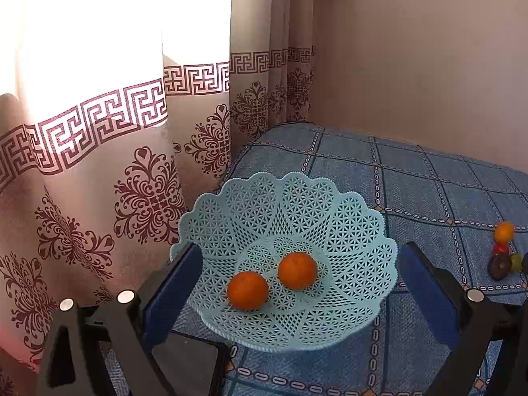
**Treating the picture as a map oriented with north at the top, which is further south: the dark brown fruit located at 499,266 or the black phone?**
the black phone

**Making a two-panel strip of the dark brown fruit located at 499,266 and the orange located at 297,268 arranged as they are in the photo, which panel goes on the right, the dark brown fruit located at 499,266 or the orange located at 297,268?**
the dark brown fruit

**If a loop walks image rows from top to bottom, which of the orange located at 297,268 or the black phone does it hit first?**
the orange

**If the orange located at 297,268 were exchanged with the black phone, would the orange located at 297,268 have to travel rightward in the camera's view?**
no

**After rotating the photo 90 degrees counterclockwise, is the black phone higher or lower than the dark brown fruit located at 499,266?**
lower

